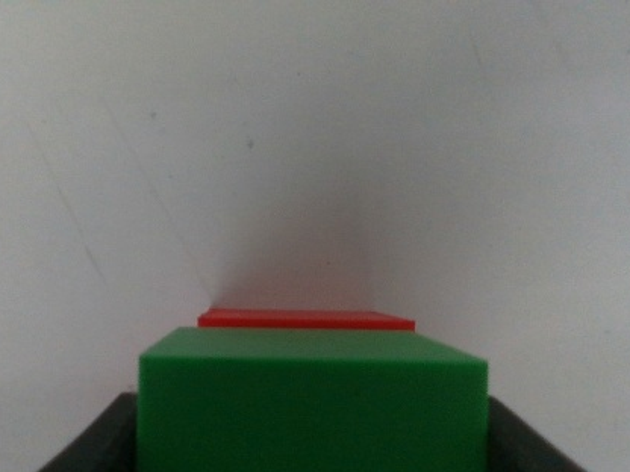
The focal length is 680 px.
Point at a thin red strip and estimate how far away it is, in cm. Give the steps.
Location: (306, 318)
Edges: (199, 317), (414, 322)
Apparent size = sqrt((414 - 199)**2 + (322 - 317)**2) = 215 px
True size ~ 6.1 cm
Distance from the camera = focal length * true size / apparent size = 680 * 6.1 / 215 = 19.3 cm
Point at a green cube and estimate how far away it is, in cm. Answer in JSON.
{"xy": [311, 439], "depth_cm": 10.0}
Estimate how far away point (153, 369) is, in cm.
10.3
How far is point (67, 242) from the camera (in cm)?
19.6
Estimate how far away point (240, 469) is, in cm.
10.0
